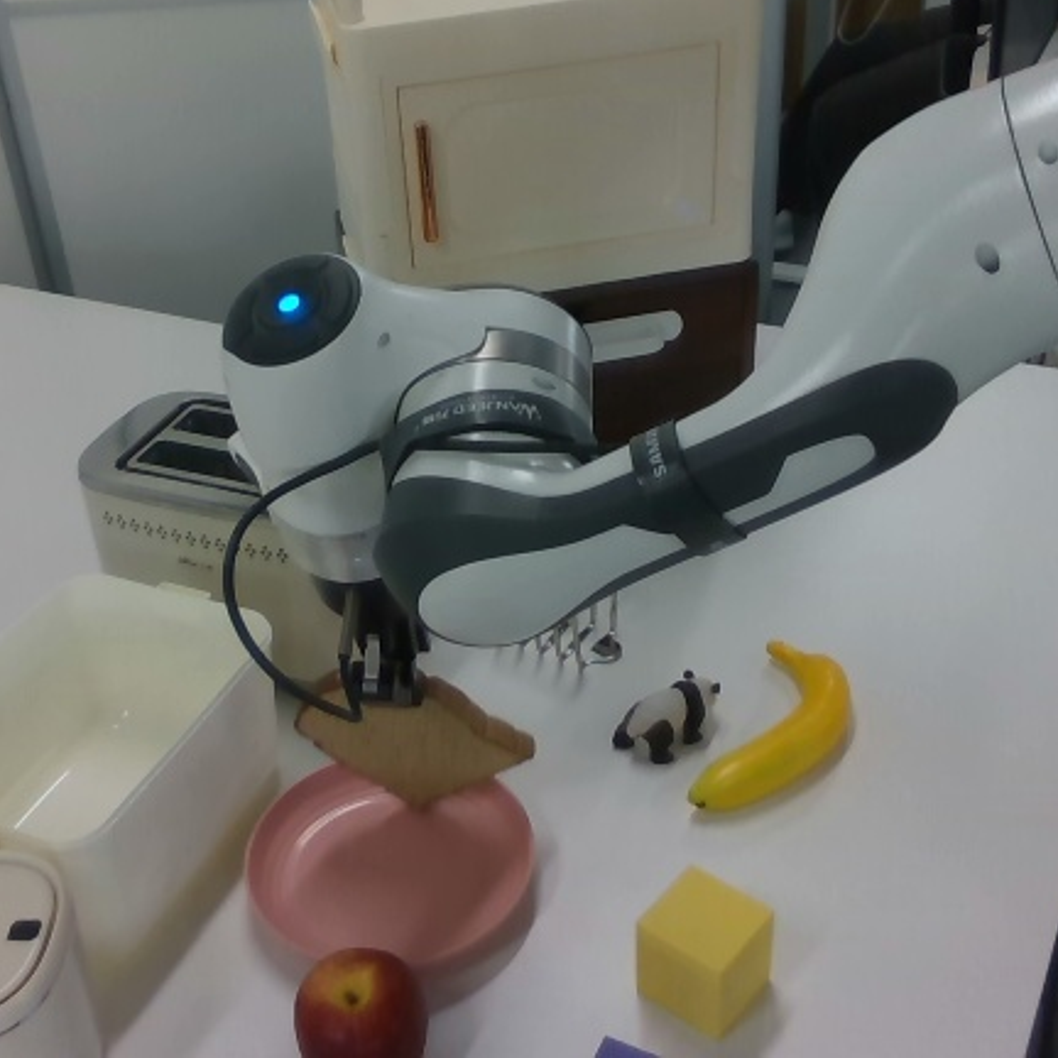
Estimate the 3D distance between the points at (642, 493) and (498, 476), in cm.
6.7
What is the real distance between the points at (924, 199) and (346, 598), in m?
0.388
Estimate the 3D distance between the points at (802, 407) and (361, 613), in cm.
32.9
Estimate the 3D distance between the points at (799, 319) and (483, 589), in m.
0.173
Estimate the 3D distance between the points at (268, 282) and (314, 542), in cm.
14.7
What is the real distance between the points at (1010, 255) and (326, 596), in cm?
41.8
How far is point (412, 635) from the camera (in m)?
0.893
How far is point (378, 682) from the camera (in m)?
0.862
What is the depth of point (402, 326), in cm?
68.5
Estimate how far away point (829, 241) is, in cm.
60.5
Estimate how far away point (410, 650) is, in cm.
89.8
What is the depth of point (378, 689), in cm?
85.9
